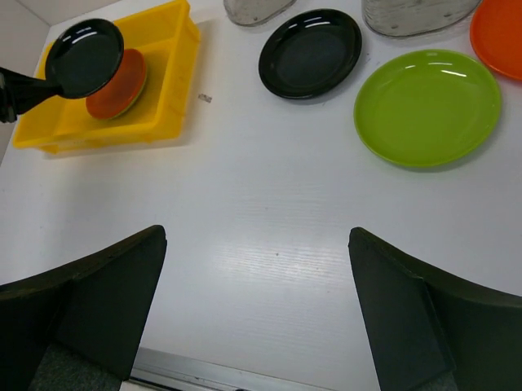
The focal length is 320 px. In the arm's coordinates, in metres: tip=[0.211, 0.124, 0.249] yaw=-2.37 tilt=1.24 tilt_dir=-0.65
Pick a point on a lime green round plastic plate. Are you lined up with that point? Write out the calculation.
Lime green round plastic plate: at (426, 109)
Where the gripper would land if lowered vertically: (353, 276)
Gap right in the image: about 0.101 m
Gap up in the image: about 0.186 m
Image right, in the arm's axes = (cos(yaw), sin(yaw)) = (cos(-2.37), sin(-2.37)) = (-0.717, -0.697)
Image up, in the arm's axes = (-sin(yaw), cos(yaw)) = (0.697, -0.717)
Move = gap right * image right + gap up * image up = 0.101 * (-0.717, -0.697) + 0.186 * (0.697, -0.717) = (0.057, -0.204) m
Goal = tip + move = (0.211, 0.124) + (0.057, -0.204) = (0.268, -0.080) m
Length of the move = sqrt(0.057^2 + (-0.204)^2) = 0.212 m
Lined up (within 0.02 m)? 0.212 >= 0.02, so no
